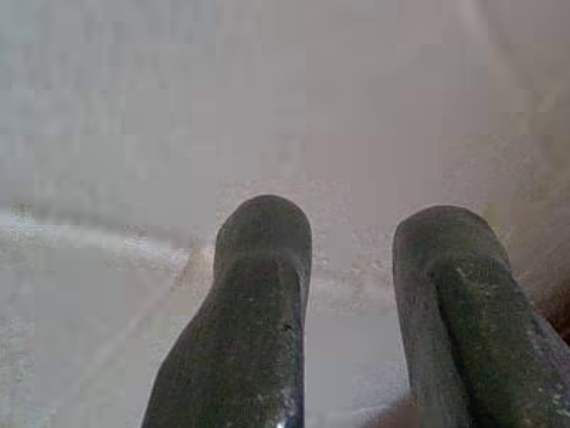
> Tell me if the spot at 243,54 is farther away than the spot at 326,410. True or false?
False
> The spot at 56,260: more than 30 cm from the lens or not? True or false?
False
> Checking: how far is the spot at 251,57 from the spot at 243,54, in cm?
Roughly 0.3 cm in a straight line.
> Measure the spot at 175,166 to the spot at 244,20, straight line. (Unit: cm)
4.1 cm or so.
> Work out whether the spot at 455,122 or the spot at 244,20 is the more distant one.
The spot at 455,122 is the more distant one.
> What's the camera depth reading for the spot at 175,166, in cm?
It's about 14.8 cm away.
